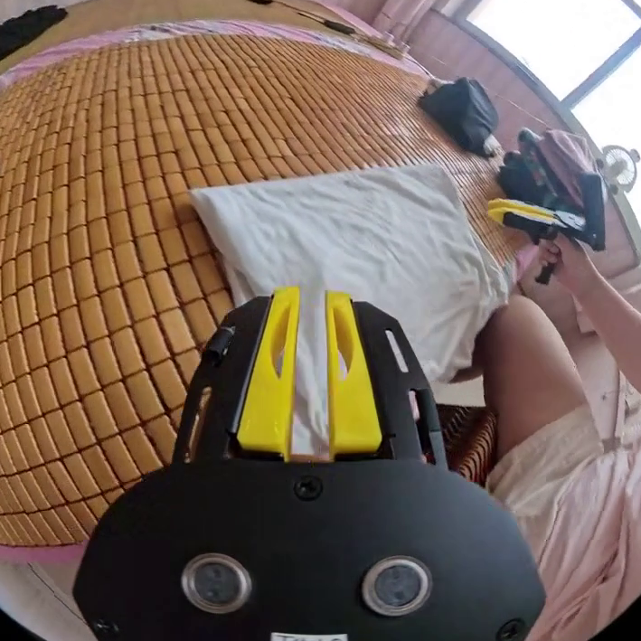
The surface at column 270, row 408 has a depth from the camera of 3 in.
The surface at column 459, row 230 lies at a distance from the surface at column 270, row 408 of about 19 in.
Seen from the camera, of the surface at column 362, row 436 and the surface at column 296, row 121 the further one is the surface at column 296, row 121.
